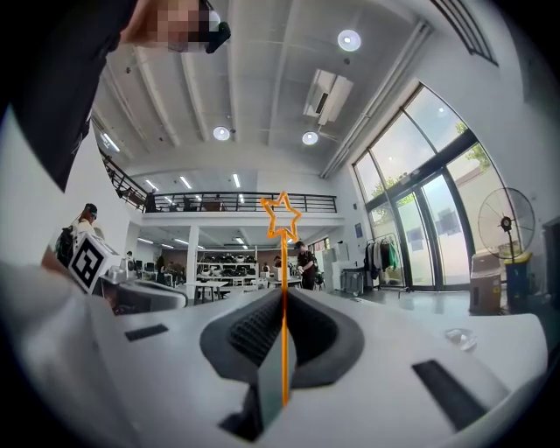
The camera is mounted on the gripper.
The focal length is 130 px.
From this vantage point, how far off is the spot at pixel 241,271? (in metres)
4.125 metres or so.

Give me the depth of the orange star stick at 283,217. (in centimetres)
Roughly 456.3 centimetres.

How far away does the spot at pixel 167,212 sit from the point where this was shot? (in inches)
About 156.8 inches from the camera.

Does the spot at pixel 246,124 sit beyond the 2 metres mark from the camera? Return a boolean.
True

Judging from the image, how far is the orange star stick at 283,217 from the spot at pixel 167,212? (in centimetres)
Estimated: 435.9 centimetres.

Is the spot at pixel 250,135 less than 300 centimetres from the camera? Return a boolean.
False

